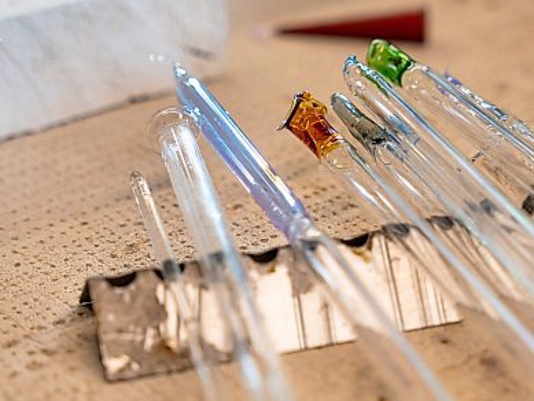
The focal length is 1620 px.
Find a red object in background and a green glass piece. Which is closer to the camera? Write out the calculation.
Red object in background: at (369, 28), depth ≈ 69.5 cm
Green glass piece: at (387, 59), depth ≈ 52.9 cm
Comparison: 52.9 < 69.5
Closer to the camera: green glass piece
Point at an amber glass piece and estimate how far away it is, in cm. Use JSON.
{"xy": [312, 125], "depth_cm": 49.1}
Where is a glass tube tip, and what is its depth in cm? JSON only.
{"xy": [168, 122], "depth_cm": 49.9}
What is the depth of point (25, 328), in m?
0.469
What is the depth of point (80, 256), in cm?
50.9
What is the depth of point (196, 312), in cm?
43.7
